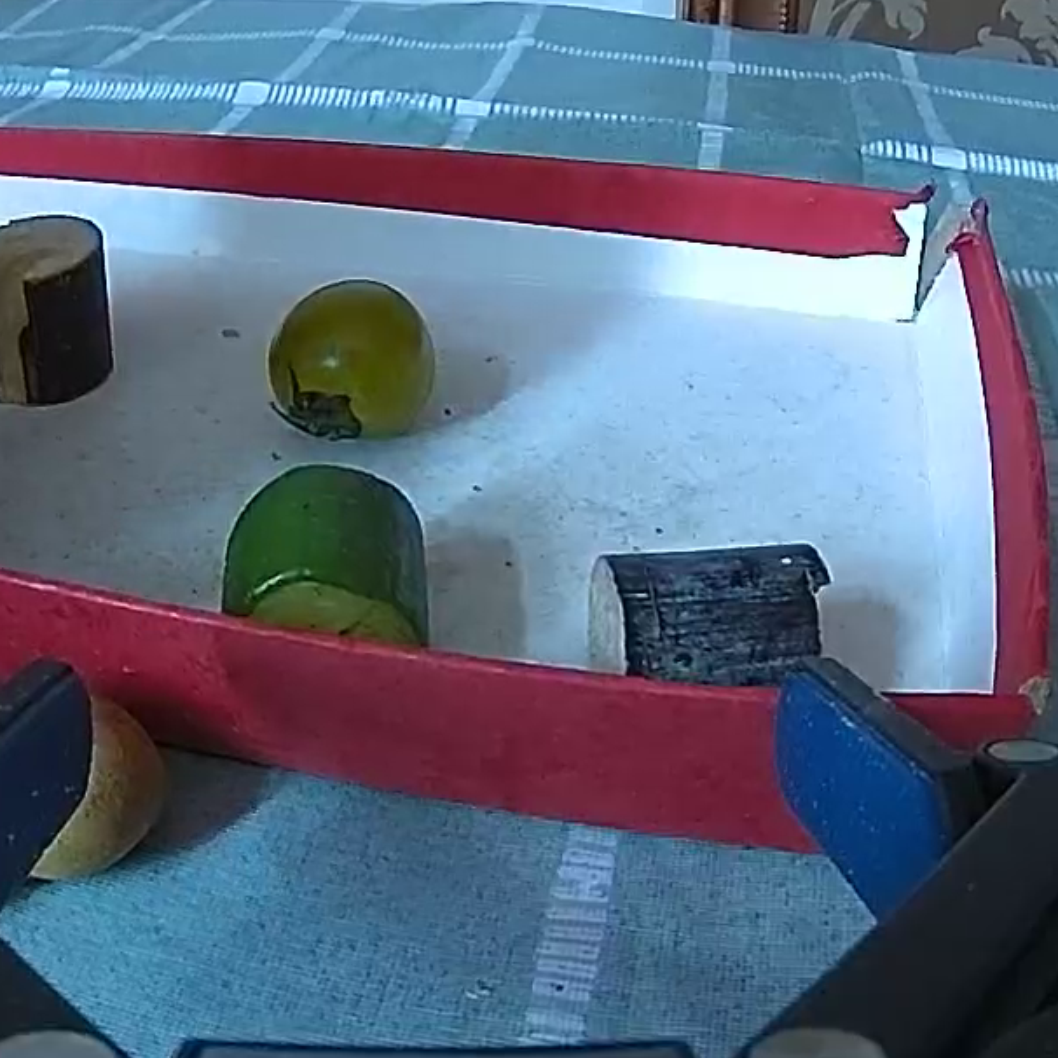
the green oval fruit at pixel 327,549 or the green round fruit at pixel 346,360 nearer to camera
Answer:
The green oval fruit, by the look of it.
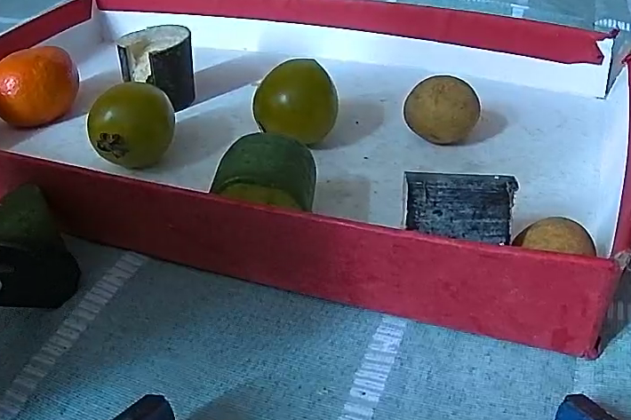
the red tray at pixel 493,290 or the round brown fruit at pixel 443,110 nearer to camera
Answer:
The red tray, by the look of it.
